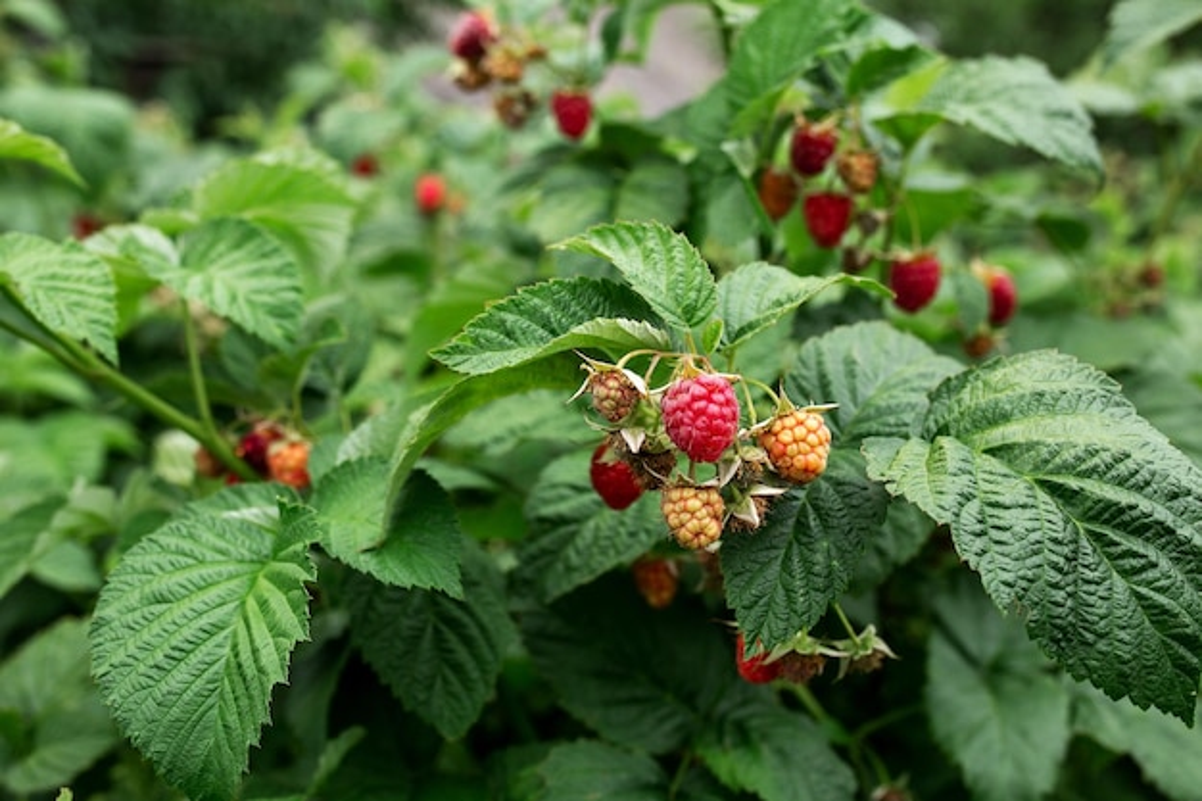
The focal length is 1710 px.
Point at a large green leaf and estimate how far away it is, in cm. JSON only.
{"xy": [552, 325], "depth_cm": 44.7}
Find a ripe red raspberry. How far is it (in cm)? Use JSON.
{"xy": [701, 415], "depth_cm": 41.4}
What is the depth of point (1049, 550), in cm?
42.4
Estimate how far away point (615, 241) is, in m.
0.45
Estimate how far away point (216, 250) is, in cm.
56.3
